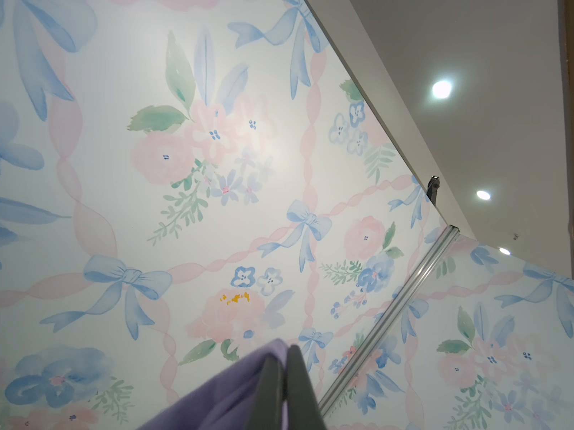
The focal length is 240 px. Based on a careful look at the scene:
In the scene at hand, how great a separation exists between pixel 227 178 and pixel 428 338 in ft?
2.561

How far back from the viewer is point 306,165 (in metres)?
0.547

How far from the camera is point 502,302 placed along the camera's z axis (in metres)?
0.693

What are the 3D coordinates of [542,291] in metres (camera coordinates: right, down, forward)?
(0.683, 0.191, 0.649)

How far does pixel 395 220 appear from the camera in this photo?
2.451 feet

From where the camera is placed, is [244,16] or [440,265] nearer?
[244,16]

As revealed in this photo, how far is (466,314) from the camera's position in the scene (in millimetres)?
734

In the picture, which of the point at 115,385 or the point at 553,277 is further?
the point at 553,277

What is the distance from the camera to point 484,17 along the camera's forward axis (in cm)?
121.1

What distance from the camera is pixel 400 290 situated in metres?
0.880

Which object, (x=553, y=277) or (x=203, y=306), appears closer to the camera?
(x=203, y=306)

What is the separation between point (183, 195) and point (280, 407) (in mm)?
431

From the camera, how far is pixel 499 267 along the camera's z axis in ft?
2.410

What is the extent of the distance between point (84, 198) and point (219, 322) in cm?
36.5

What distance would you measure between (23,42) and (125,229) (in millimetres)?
258

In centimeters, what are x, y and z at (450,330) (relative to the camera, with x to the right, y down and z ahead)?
(50.4, 33.4, 74.6)

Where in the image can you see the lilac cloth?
(228, 394)

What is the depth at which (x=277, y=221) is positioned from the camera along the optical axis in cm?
55.8
